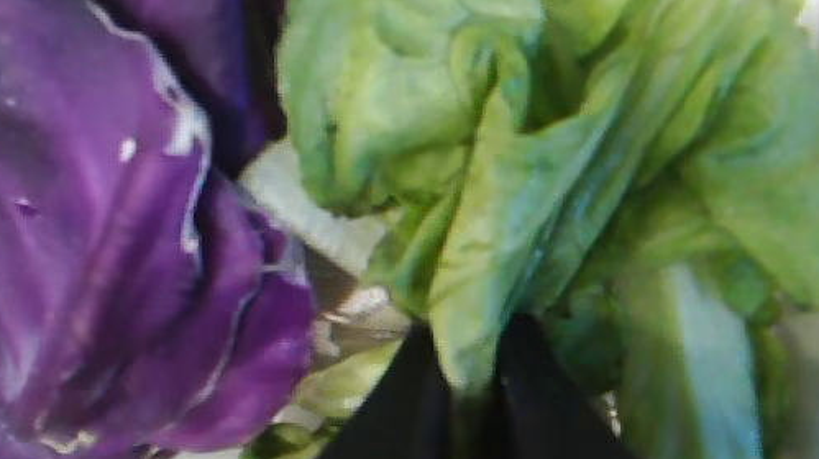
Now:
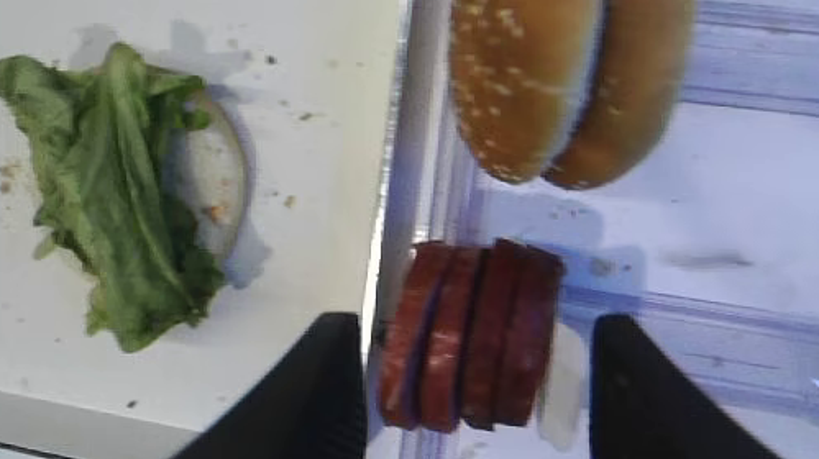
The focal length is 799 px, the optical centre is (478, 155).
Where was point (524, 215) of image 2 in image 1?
out of view
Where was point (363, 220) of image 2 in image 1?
out of view
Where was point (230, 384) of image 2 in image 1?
out of view
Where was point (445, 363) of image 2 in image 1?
out of view
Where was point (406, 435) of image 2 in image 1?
out of view
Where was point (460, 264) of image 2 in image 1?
out of view
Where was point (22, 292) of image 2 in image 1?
out of view
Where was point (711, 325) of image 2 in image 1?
out of view
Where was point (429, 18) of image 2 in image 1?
out of view
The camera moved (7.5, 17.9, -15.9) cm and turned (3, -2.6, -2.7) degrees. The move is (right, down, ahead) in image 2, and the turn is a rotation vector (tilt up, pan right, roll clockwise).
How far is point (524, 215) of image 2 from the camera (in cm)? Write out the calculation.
Match in image 1: out of view, so can't triangulate
Estimated depth ≈ 30.2 cm
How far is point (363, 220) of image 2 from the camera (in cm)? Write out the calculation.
Match in image 1: out of view, so can't triangulate
Estimated depth ≈ 31.1 cm
